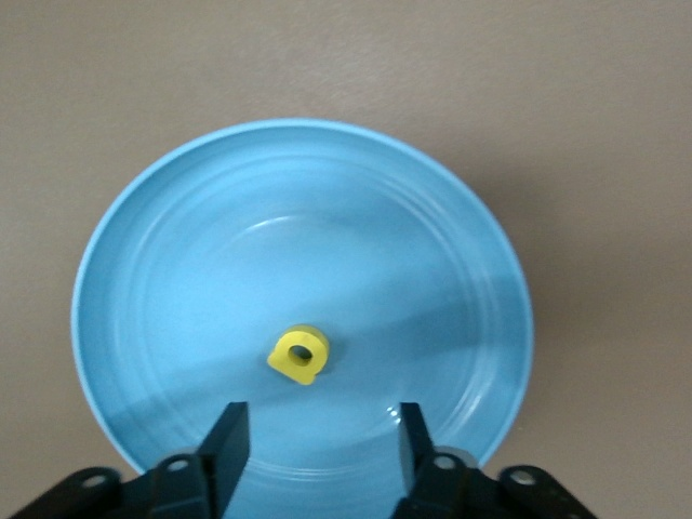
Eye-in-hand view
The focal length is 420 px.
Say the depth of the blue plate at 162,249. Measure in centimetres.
The camera is separated from the blue plate at 162,249 by 18.1 centimeters.
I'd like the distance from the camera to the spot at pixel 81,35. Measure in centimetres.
The camera sees the spot at pixel 81,35 at a depth of 17.0 centimeters.
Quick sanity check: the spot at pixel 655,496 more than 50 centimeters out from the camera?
no
